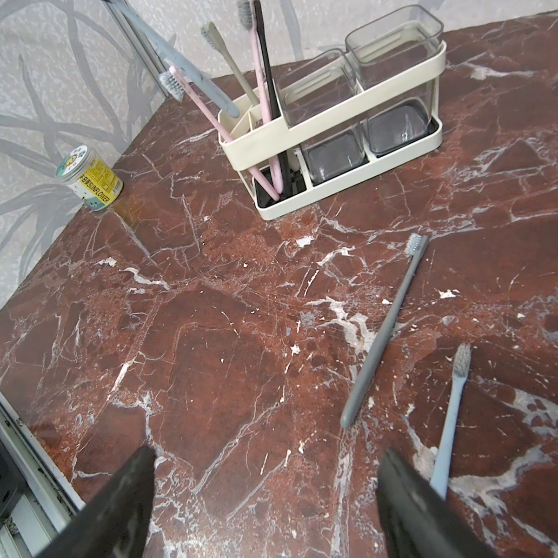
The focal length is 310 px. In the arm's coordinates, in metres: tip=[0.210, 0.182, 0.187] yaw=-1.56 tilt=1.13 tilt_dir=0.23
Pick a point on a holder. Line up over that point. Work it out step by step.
Holder: at (358, 103)
Going straight down, the gripper lands at: (366, 495)
Gap right in the image: about 0.062 m, after correcting for the viewing angle (in raw pixels, the point is left of the landing spot)
Gap up in the image: about 0.299 m
Image right, in the arm's axes = (cos(yaw), sin(yaw)) = (cos(-1.56), sin(-1.56)) = (0.011, -1.000)
Image up, in the arm's axes = (-sin(yaw), cos(yaw)) = (1.000, 0.011)
Move = gap right * image right + gap up * image up = 0.062 * (0.011, -1.000) + 0.299 * (1.000, 0.011) = (0.300, -0.059) m
Goal = tip + move = (0.210, 0.182) + (0.300, -0.059) = (0.510, 0.123) m
Length of the move = sqrt(0.300^2 + (-0.059)^2) = 0.306 m
Lined up before moving (within 0.02 m)? 0.306 >= 0.02, so no
